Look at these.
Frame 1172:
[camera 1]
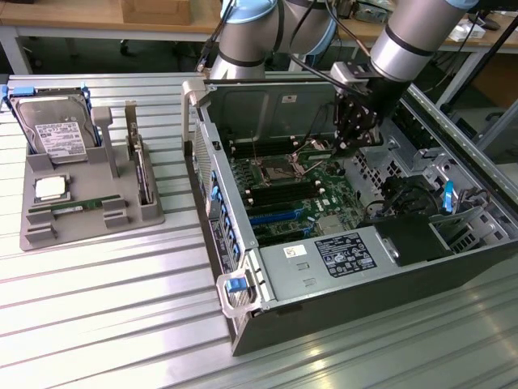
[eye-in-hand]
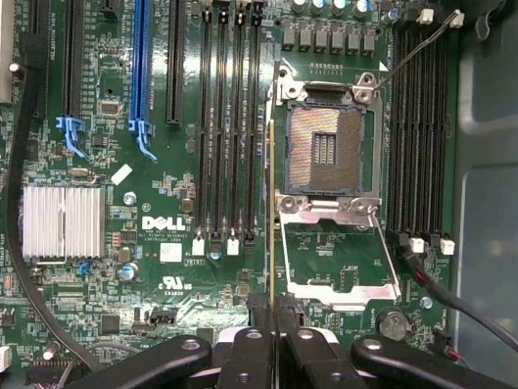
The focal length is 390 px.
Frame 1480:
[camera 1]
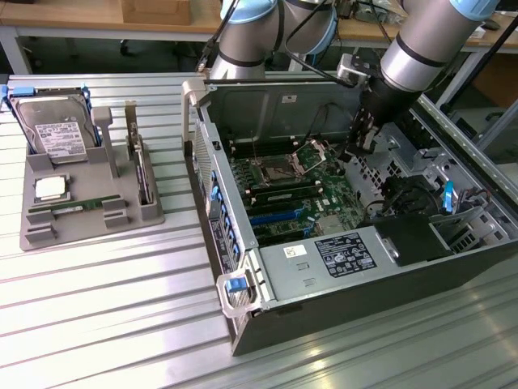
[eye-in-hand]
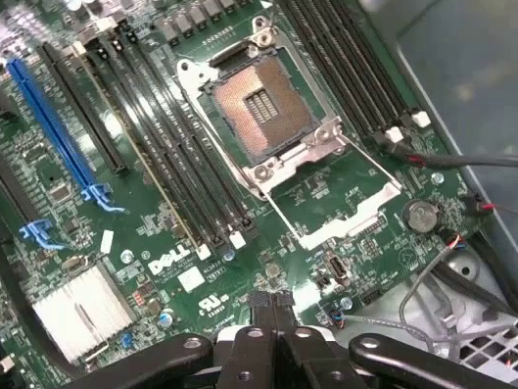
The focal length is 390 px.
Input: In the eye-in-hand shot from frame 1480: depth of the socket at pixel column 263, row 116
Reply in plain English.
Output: The distance between the lens and the socket at pixel column 263, row 116 is 24.5 cm.
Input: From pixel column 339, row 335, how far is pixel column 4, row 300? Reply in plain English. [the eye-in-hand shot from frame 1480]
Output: A straight line from pixel column 339, row 335 to pixel column 4, row 300 would be 21.3 cm long.
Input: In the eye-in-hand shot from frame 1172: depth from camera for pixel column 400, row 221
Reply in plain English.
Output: Pixel column 400, row 221 sits 25.6 cm from the camera.
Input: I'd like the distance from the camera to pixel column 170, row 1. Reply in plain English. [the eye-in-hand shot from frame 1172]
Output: The estimated depth of pixel column 170, row 1 from the camera is 23.2 cm.
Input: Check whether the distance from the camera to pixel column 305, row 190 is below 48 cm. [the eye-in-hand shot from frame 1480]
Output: yes
